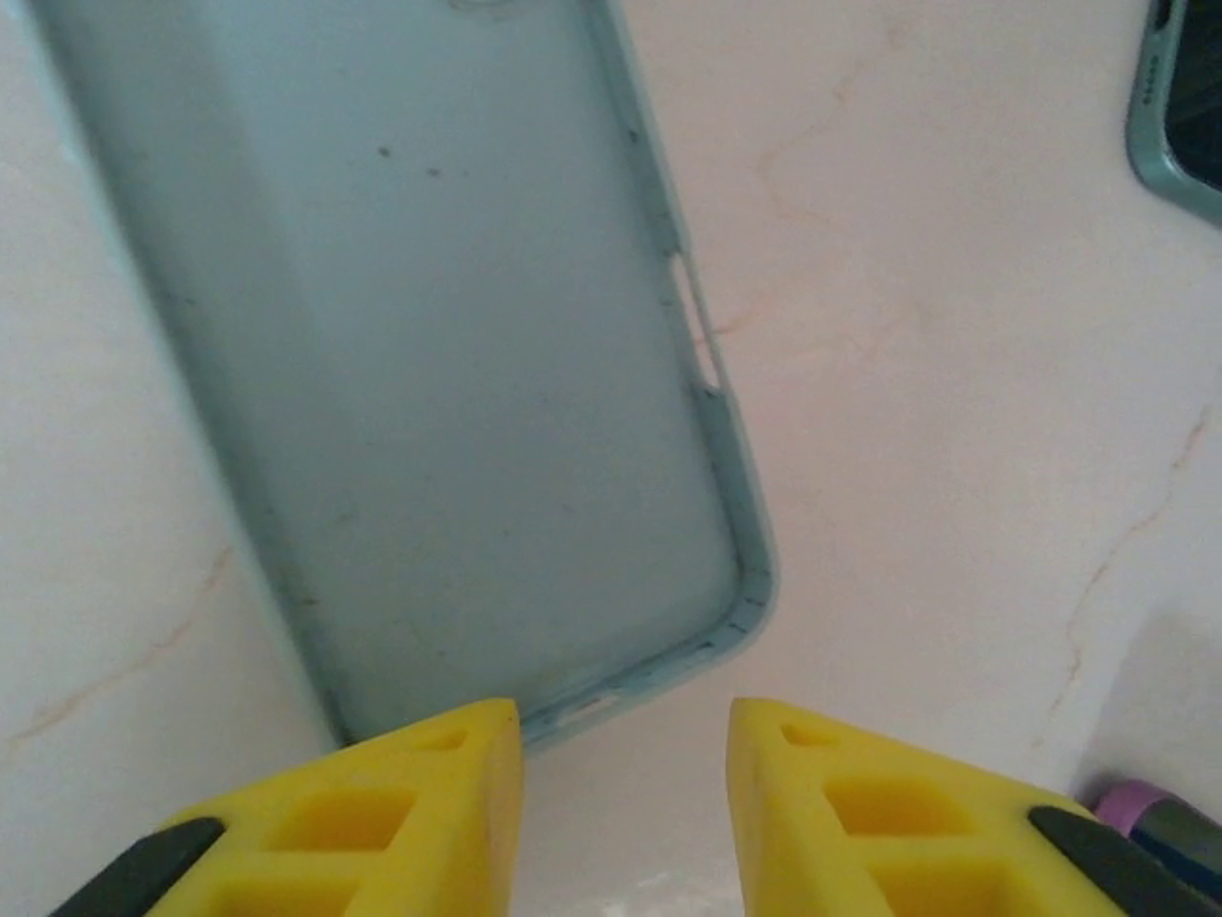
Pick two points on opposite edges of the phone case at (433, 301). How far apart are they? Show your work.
Actual span: about 8.0 cm
Endpoints: (198, 408), (675, 193)
Span in the image = sqrt((675 - 198)^2 + (408 - 193)^2) = 523 px
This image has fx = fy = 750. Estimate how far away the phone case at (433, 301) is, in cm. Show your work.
Distance = focal length * actual span / span in the image = 750 * 8.0 / 523 = 11.5 cm
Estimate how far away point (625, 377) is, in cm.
12.2
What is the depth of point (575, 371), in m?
0.120
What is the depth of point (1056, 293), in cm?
15.5
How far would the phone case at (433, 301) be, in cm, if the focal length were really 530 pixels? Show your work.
Distance = focal length * actual span / span in the image = 530 * 8.0 / 523 = 8.1 cm
